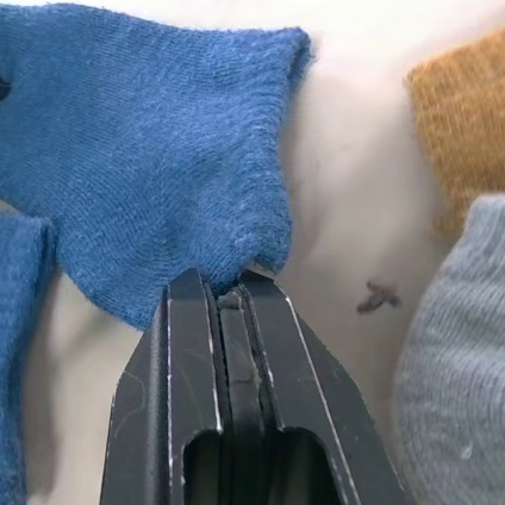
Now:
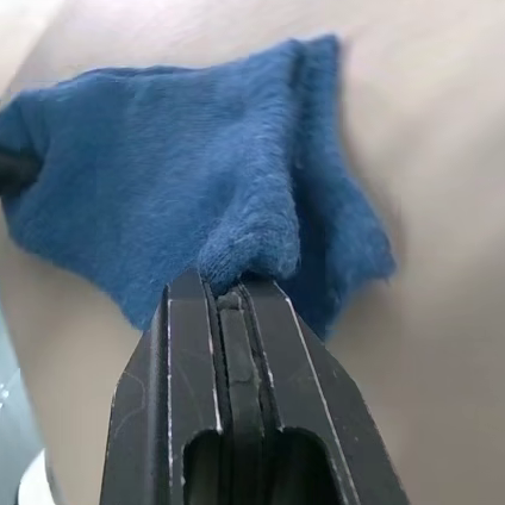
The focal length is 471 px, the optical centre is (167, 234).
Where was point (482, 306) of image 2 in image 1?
hidden
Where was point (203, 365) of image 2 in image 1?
on the gripper
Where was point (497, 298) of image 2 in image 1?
hidden
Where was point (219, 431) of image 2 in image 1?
on the gripper
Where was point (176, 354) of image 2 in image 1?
on the gripper
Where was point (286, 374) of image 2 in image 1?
on the gripper
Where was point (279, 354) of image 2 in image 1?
on the gripper
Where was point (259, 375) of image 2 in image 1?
on the gripper
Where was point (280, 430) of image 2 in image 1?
on the gripper
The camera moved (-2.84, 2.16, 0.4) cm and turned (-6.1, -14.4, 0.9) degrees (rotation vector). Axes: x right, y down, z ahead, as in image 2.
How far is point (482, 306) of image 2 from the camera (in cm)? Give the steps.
Match in image 1: hidden, so can't triangulate
Estimated depth ≈ 9.7 cm
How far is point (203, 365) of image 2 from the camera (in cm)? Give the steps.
Match in image 1: it moves with the camera, so can't triangulate
Estimated depth ≈ 6.4 cm
